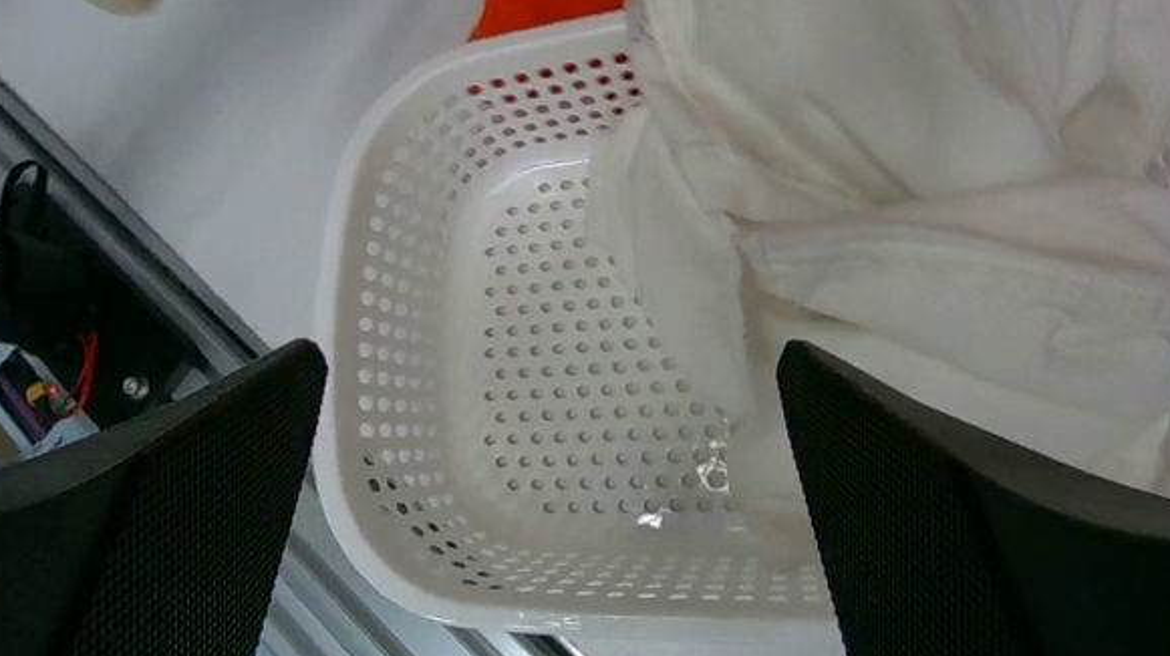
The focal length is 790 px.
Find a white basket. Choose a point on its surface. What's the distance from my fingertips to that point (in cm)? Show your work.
Where the fingertips would meet: pixel (552, 350), depth ≈ 14.9 cm
White basket: pixel (512, 417), depth ≈ 37.8 cm
Ahead = object depth - fingertip depth = 37.8 - 14.9 = 22.9 cm
Right of the fingertips ≈ -2.1 cm
Down from the fingertips ≈ 5.8 cm
Straight-line distance = √(ahead² + right² + down²) = √(22.9² + (-2.1)² + 5.8²) = 23.7 cm
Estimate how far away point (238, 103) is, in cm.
49.2
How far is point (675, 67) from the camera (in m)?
0.298
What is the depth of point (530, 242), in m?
0.402
